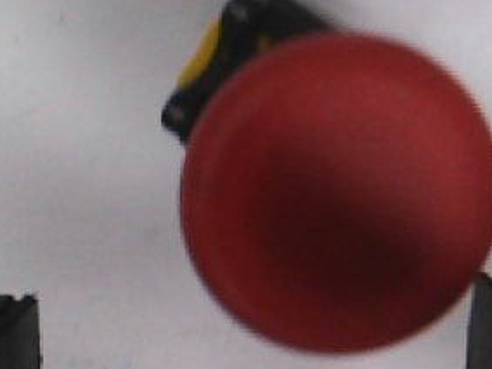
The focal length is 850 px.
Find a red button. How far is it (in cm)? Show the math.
Pixel: (342, 174)
Edges: (340, 33), (340, 350)
Apparent size = 350 − 33 = 317 px
Physical size ≈ 3.8 cm
Depth = focal length × physical size ÷ apparent size = 850 × 3.8 ÷ 317 = 10.2 cm
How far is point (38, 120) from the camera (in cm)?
17.2
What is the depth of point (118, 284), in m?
0.183
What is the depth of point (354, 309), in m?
0.102
